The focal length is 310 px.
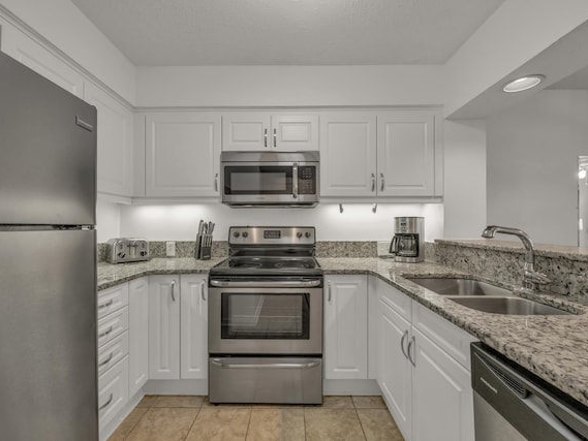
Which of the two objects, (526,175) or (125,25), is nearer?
(125,25)

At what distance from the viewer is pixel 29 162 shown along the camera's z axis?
2.45ft

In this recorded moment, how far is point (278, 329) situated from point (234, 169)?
1265mm

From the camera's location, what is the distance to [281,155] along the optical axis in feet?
8.06

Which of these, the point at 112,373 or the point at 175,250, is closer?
the point at 112,373

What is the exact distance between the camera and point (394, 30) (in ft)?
6.83

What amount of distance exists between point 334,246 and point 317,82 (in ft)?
4.58

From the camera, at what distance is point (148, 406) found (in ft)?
6.82

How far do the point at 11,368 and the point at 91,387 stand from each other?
0.36m

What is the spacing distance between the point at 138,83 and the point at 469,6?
2417mm

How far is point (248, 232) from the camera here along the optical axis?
272 cm

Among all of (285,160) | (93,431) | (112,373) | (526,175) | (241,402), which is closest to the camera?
(93,431)

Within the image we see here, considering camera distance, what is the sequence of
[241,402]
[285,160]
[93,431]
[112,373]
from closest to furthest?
1. [93,431]
2. [112,373]
3. [241,402]
4. [285,160]

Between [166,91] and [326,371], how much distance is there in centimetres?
249

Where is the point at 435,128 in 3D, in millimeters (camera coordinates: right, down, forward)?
(1155, -753, 2556)

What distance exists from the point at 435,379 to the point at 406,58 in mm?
2263

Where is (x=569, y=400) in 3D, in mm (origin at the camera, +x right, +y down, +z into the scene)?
(582, 380, 667)

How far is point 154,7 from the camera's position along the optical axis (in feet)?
6.01

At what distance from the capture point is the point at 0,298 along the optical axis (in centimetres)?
67

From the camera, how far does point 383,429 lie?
1879 mm

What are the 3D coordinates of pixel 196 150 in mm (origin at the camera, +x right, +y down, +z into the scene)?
(-806, -581, 2539)

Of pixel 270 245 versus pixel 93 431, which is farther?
pixel 270 245

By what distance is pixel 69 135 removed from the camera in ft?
2.89
